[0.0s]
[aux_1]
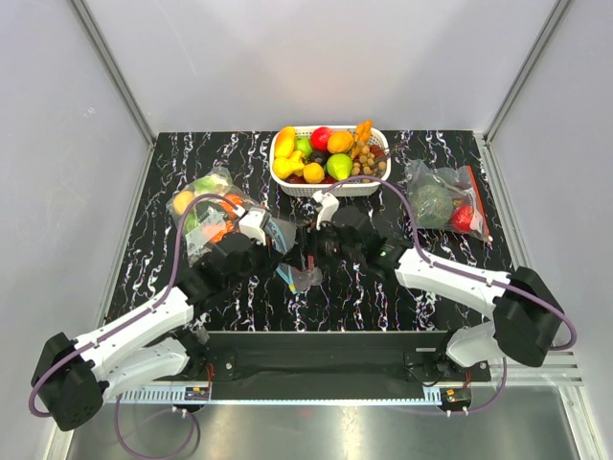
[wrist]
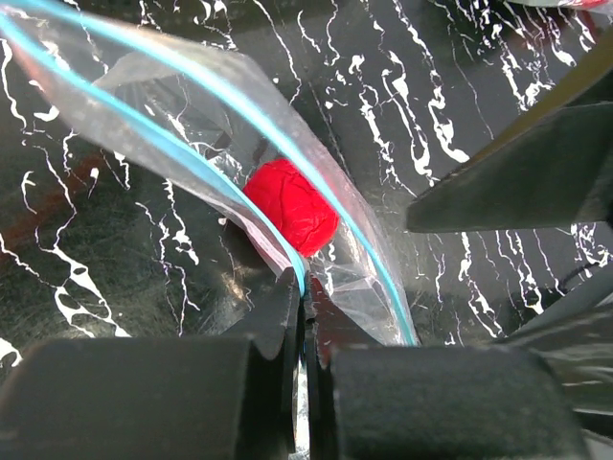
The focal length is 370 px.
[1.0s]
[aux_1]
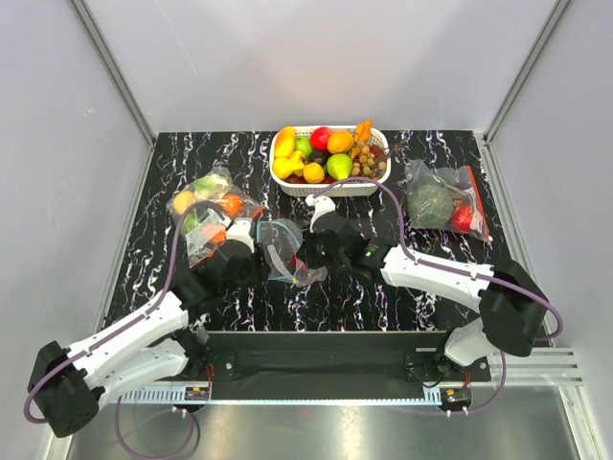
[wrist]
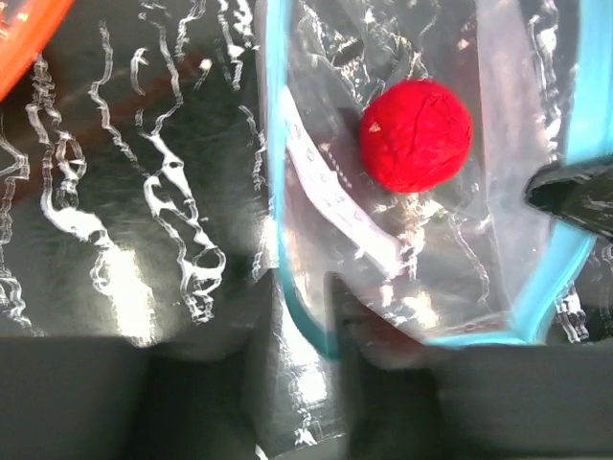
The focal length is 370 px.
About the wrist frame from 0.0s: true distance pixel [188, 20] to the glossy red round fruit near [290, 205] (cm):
18
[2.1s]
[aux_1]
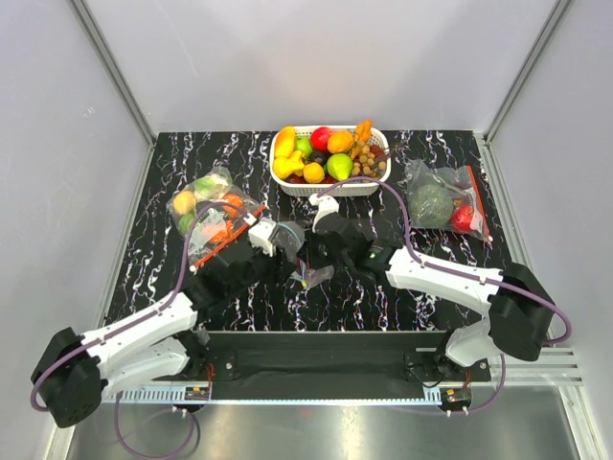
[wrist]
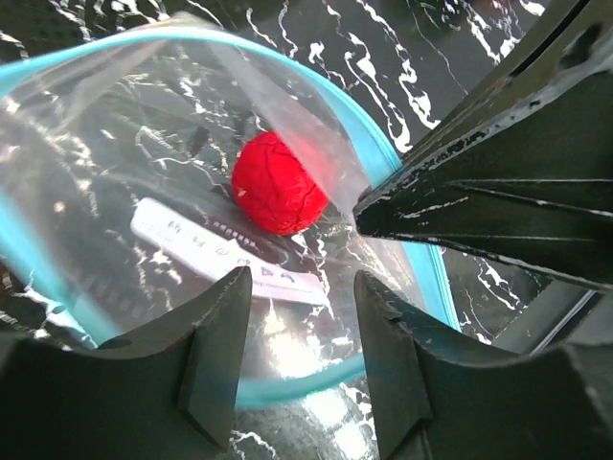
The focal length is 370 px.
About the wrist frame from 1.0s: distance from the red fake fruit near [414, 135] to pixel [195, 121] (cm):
13
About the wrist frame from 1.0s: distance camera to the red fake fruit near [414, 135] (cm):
20
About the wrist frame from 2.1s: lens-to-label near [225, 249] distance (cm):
26
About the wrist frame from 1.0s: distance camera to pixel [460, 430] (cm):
3
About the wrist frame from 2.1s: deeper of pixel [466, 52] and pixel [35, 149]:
pixel [466, 52]
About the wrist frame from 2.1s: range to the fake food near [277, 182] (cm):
23
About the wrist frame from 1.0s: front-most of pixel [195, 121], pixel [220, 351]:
pixel [220, 351]
